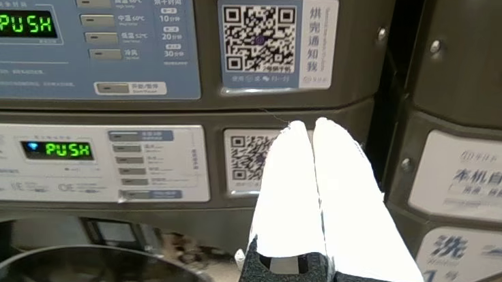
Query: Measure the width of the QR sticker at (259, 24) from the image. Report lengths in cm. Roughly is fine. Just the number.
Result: 6
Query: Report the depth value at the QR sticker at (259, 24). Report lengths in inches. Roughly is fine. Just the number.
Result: 15
